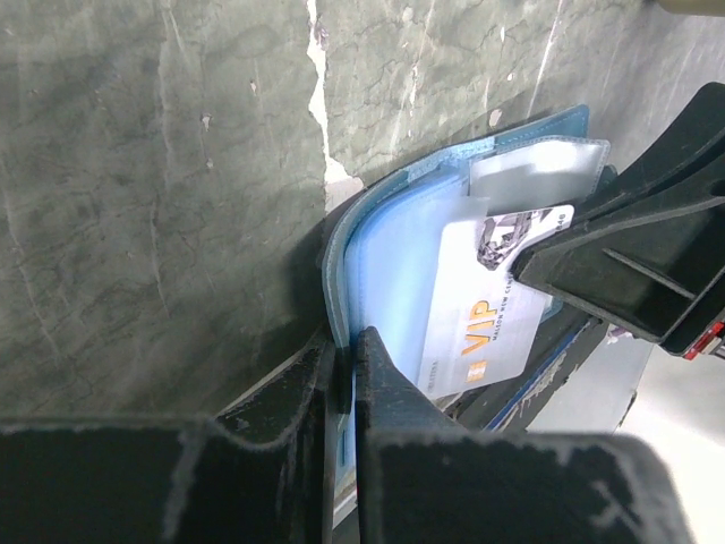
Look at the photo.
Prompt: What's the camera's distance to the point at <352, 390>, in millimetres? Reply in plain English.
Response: Seen from the camera, the point at <352, 390> lies at a depth of 129 millimetres.

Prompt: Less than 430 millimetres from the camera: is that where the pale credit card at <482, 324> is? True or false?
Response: True

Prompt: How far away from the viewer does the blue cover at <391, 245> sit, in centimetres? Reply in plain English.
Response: From the lens, the blue cover at <391, 245> is about 14.7 centimetres away.

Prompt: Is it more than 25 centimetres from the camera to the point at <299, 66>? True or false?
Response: False

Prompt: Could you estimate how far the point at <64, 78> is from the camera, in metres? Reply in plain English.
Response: The distance between the lens and the point at <64, 78> is 0.082 metres.

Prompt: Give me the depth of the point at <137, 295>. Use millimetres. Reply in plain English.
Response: The point at <137, 295> sits 106 millimetres from the camera.

